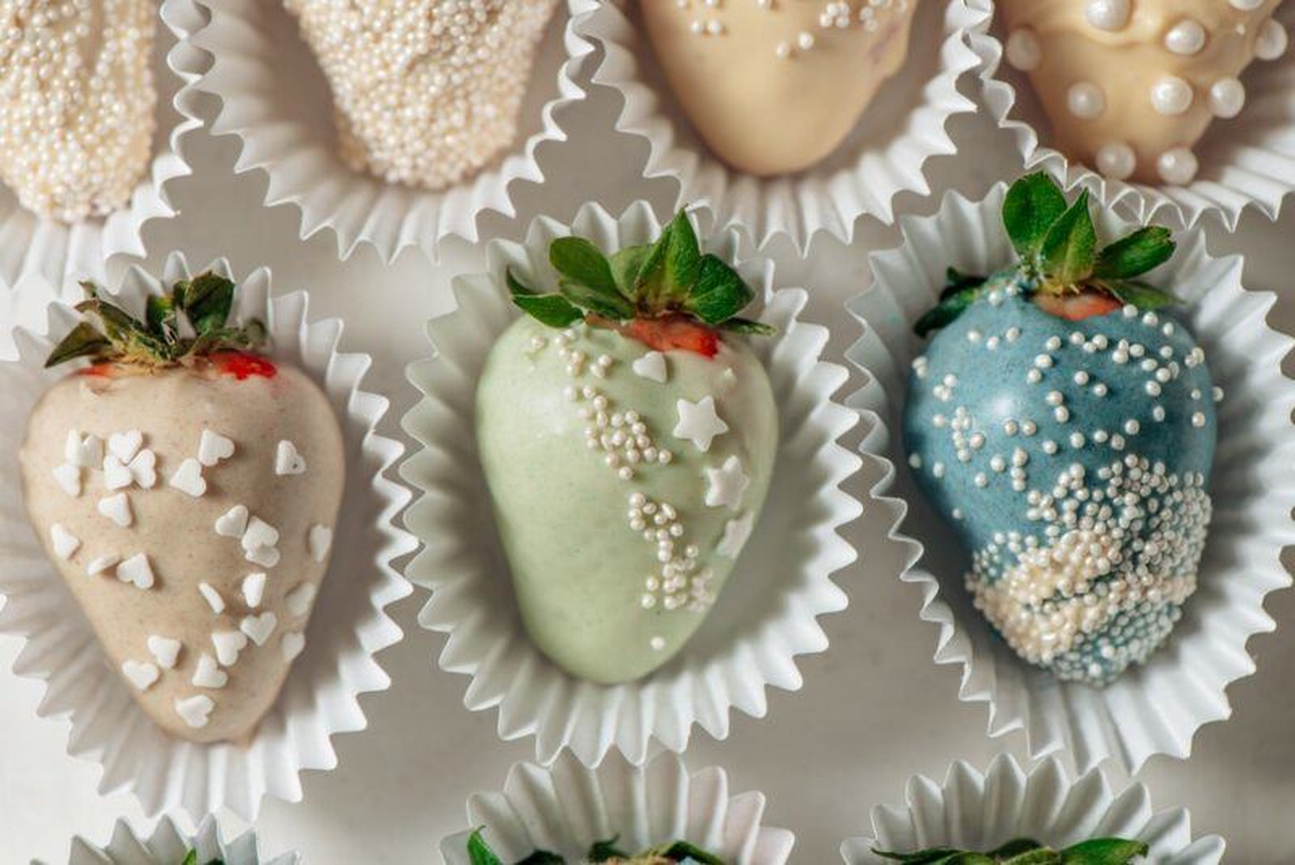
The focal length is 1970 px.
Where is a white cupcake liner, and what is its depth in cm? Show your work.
Location: (747, 600)
Opposite edges: (489, 250), (727, 731)
Size in pixels = √((727 − 489)² + (731 − 250)²) = 537 px
True size ≈ 6.8 cm
Distance from the camera = focal length × true size / size in pixels = 1970 × 6.8 / 537 = 24.9 cm
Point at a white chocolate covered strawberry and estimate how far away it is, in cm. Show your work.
Location: (625, 451)
Opposite edges: (606, 681), (680, 214)
Size in pixels = √((680 − 606)² + (681 − 214)²) = 473 px
True size ≈ 5.7 cm
Distance from the camera = focal length × true size / size in pixels = 1970 × 5.7 / 473 = 23.7 cm
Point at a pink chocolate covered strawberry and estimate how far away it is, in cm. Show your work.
Location: (185, 501)
Opposite edges: (152, 297), (224, 737)
Size in pixels = √((224 − 152)² + (737 − 297)²) = 446 px
True size ≈ 5.4 cm
Distance from the camera = focal length × true size / size in pixels = 1970 × 5.4 / 446 = 23.9 cm
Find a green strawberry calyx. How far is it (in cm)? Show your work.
Location: (643, 285)
Opposite edges: (507, 279), (753, 292)
Size in pixels = √((753 − 507)² + (292 − 279)²) = 246 px
True size ≈ 3.0 cm
Distance from the camera = focal length × true size / size in pixels = 1970 × 3.0 / 246 = 24.0 cm
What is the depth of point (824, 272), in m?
0.26
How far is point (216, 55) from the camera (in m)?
0.24
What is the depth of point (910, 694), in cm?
26.1
